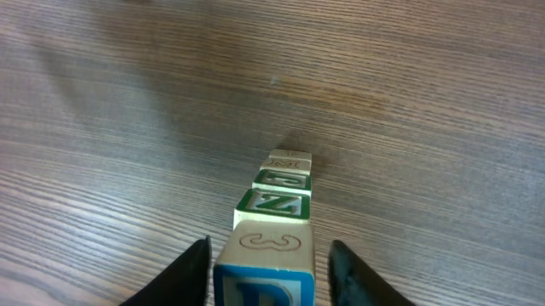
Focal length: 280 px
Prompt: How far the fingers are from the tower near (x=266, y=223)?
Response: 13 mm

